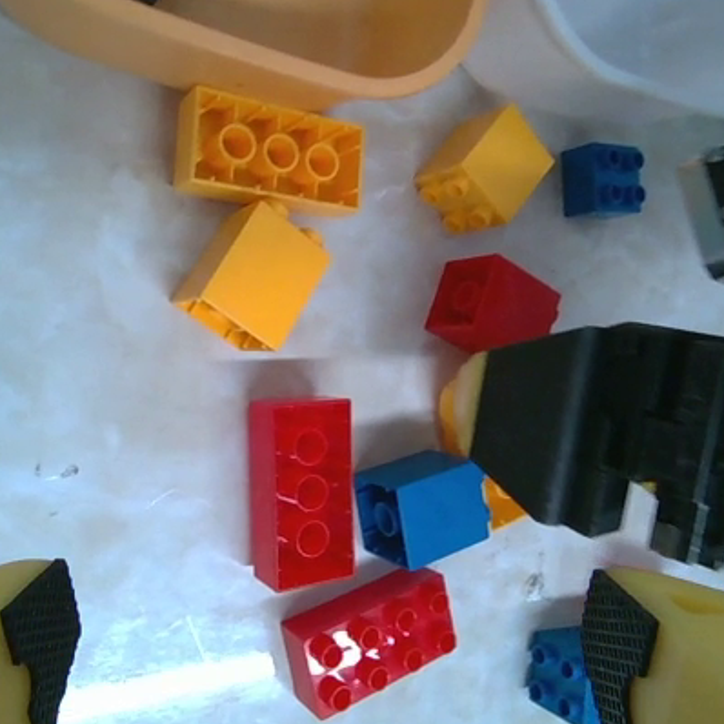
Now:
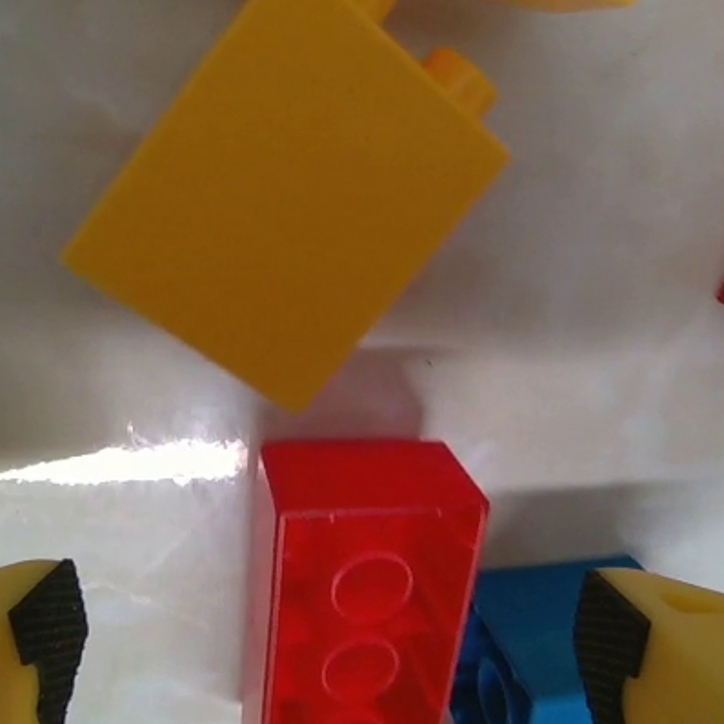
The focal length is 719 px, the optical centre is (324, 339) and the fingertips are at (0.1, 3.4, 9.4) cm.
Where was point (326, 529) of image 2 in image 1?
[289, 414]
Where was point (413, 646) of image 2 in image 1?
[332, 479]
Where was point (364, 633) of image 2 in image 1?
[311, 472]
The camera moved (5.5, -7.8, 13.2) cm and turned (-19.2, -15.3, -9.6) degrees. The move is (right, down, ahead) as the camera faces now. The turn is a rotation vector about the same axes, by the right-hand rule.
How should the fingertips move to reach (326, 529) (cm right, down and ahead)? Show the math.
In image 1: (289, 414)
Lens distortion: small
Corrected for the turn = (289, 414) rotated by (19.2, 15.3, 9.6) degrees = (494, 178)
Shift in y = 178 − 529 = -351 px
Pixels from centre = 178 − 339 = -161 px
Depth = (focal length × move down − pixels from centre × move ahead) / shift = (719 × (-7.8) − (-161) × 13.2) / (-351) = (-5608.2 − (-2125.2)) / (-351) = -3483 / (-351) = 9.9 cm
Right of the camera = (x − centre x) × depth / focal length = (326 − 324) × 9.9 / 719 = 0.0 cm
Down from the camera = (y − centre y) × depth / focal length = (529 − 339) × 9.9 / 719 = 2.6 cm
From the fingertips = (right, down, depth) − fingertips = (0.0, 2.6, 9.9) − (0.1, 3.4, 9.4) = (-0.1, -0.8, 0.5) cm
Between the fingers? maybe
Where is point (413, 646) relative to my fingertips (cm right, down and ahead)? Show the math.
In image 1: (332, 479)
Lens distortion: small
Corrected for the turn = (332, 479) rotated by (19.2, 15.3, 9.6) degrees = (525, 252)
Shift in y = 252 − 646 = -394 px
Pixels from centre = 252 − 339 = -87 px
Depth = (focal length × move down − pixels from centre × move ahead) / shift = (719 × (-7.8) − (-87) × 13.2) / (-394) = (-5608.2 − (-1148.4)) / (-394) = -4459.8 / (-394) = 11.3 cm
Right of the camera = (x − centre x) × depth / focal length = (413 − 324) × 11.3 / 719 = 1.4 cm
Down from the camera = (y − centre y) × depth / focal length = (646 − 339) × 11.3 / 719 = 4.8 cm
From the fingertips = (right, down, depth) − fingertips = (1.4, 4.8, 11.3) − (0.1, 3.4, 9.4) = (1.3, 1.4, 1.9) cm
Between the fingers? no
